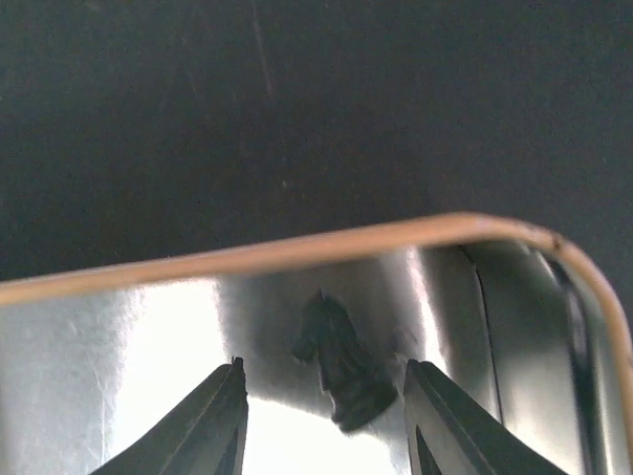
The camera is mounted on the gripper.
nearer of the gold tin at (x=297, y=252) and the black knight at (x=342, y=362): the gold tin
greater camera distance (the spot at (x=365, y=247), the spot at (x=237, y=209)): the spot at (x=237, y=209)
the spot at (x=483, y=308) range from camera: 109 mm
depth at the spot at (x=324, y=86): 113 mm
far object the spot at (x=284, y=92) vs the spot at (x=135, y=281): the spot at (x=284, y=92)
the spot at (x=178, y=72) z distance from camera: 114 mm
